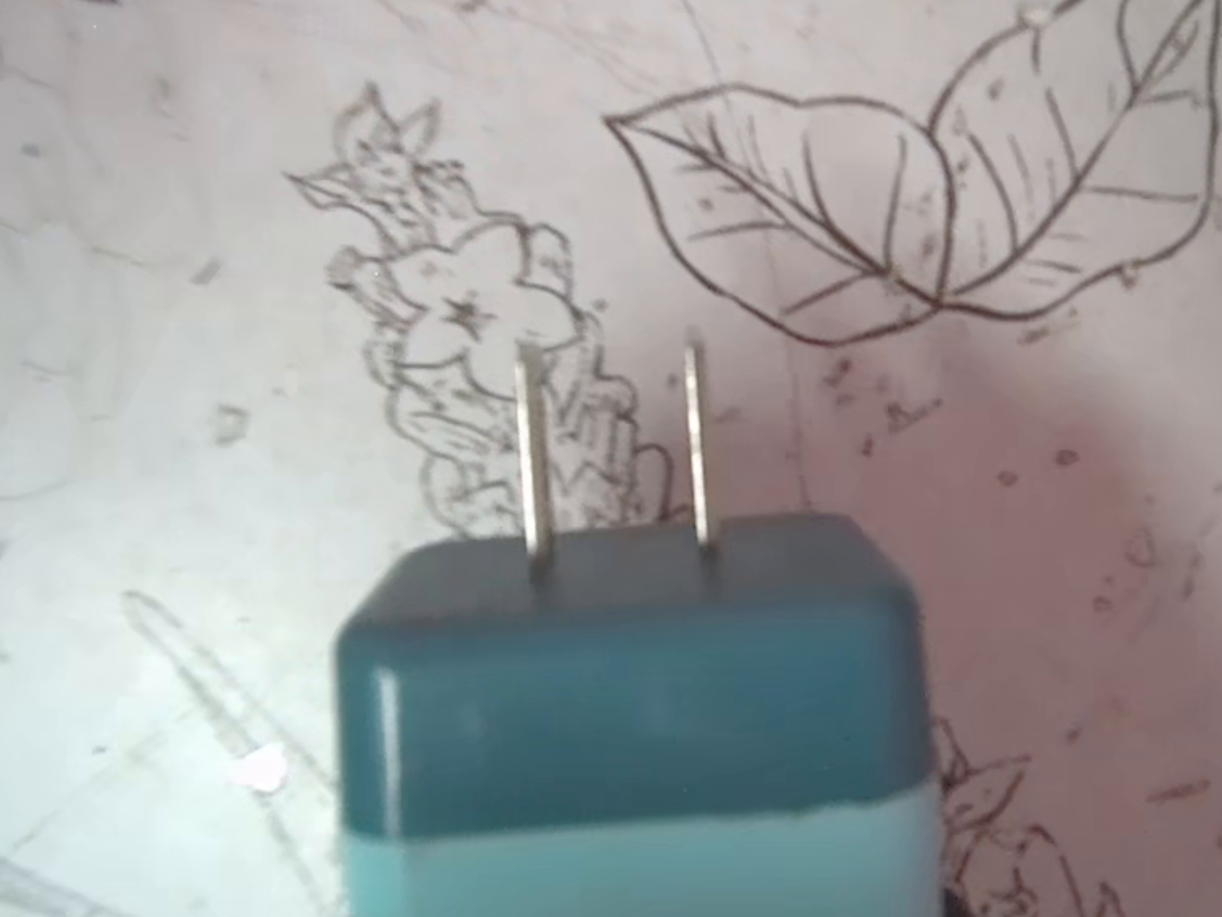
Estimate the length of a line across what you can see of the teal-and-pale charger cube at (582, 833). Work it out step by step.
True size ≈ 4.0 cm
Opposite edges: (342, 848), (938, 812)
Size in pixels = sqrt((938 - 342)^2 + (848 - 812)^2) = 597 px
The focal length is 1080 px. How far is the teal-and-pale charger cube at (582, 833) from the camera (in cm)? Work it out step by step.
Distance = focal length * true size / size in pixels = 1080 * 4.0 / 597 = 7.2 cm
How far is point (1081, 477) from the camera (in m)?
0.116
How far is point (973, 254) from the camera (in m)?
0.118
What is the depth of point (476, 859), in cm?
7.0
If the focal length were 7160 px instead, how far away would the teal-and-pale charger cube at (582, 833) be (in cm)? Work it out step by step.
Distance = focal length * true size / size in pixels = 7160 * 4.0 / 597 = 48.0 cm
